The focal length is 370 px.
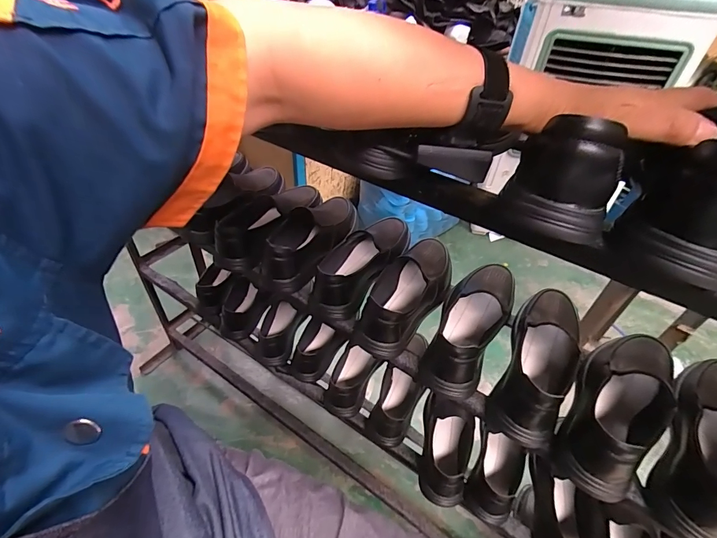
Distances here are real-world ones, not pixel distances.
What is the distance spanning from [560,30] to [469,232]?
0.905 m

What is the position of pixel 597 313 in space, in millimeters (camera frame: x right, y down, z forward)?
(741, 139, 1132)

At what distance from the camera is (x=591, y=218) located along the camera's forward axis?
0.900ft

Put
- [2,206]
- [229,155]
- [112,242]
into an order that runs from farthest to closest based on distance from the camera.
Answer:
[229,155] → [112,242] → [2,206]

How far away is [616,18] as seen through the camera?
1212mm

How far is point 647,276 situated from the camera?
28.6cm

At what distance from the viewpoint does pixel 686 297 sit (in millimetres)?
281

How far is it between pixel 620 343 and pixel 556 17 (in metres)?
1.276

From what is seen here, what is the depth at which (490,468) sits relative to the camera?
71.1 cm

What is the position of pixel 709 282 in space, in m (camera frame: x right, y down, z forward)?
(0.248, 0.009, 0.258)

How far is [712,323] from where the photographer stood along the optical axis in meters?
1.480

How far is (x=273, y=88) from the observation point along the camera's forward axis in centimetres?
24.8

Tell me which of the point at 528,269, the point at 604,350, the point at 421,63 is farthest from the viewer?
the point at 528,269

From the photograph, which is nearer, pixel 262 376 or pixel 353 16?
pixel 353 16

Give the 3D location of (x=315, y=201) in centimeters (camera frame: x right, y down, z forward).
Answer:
(-9.4, -14.8, 80.0)

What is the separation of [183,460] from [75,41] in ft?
1.220

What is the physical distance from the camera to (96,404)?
0.177 m

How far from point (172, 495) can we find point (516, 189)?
38.6 cm

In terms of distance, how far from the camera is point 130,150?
0.184 meters

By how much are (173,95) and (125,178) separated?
5.1cm

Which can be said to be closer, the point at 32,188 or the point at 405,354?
the point at 32,188

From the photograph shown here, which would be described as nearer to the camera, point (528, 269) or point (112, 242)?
point (112, 242)

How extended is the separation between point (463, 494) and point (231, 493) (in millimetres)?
469
